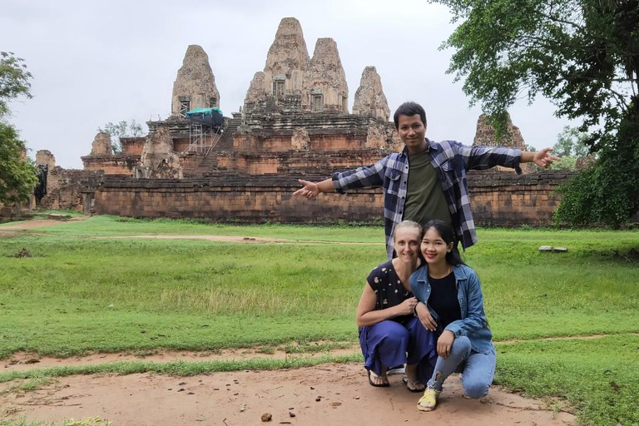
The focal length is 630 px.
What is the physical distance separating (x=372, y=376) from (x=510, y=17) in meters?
9.32

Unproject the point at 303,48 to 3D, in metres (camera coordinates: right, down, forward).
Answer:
(-1.05, -10.69, 40.94)

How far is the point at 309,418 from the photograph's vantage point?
4055 millimetres

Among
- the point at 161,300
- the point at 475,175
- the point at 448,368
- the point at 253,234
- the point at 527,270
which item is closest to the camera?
the point at 448,368

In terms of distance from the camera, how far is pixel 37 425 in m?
3.87

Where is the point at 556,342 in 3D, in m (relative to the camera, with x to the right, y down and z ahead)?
(2.49, 1.36, 6.62)

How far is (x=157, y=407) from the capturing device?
4.39 meters

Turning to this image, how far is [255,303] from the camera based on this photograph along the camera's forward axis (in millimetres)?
9180

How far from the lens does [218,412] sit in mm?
4250

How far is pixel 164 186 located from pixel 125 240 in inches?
360

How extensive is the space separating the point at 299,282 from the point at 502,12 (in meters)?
6.37

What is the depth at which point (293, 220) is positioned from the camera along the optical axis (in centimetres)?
2394

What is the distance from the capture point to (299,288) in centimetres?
1043

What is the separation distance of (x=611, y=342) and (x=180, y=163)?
2973cm

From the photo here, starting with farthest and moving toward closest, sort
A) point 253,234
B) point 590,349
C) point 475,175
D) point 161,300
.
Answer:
point 475,175
point 253,234
point 161,300
point 590,349

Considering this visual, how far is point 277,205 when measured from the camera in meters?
24.0

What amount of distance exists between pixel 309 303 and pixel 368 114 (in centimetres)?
2867

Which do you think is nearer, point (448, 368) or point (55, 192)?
point (448, 368)

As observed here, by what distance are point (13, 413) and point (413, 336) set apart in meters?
2.82

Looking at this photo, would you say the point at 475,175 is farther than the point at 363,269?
Yes

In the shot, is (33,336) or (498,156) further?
(33,336)

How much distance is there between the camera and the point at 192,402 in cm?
447

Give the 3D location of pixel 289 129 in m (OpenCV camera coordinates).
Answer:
(-1.74, -4.79, 36.09)
